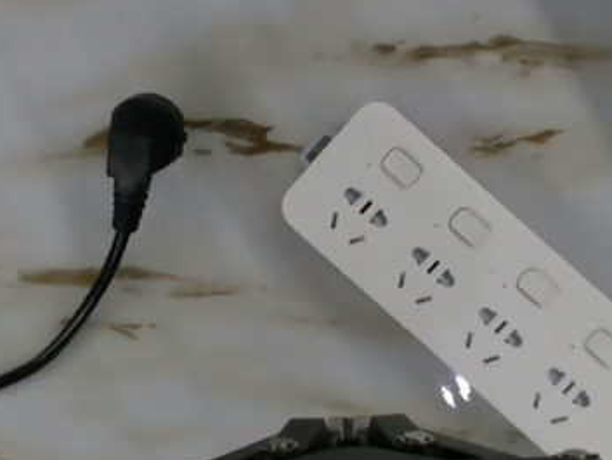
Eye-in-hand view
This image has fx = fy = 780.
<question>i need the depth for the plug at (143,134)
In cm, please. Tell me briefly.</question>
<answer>Estimated at 35.0 cm.</answer>
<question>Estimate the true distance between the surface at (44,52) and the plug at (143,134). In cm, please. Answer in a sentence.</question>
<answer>I get 8.8 cm.</answer>
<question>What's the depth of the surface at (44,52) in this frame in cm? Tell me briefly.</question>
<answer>39.8 cm or so.</answer>
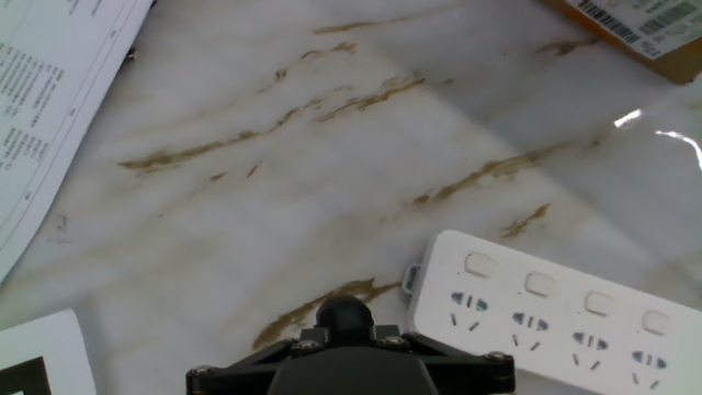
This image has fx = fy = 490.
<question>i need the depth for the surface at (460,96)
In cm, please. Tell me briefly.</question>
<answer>Estimated at 38.1 cm.</answer>
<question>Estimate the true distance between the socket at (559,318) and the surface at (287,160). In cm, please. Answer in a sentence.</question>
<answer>I get 21.5 cm.</answer>
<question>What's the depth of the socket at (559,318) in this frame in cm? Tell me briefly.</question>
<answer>32.6 cm or so.</answer>
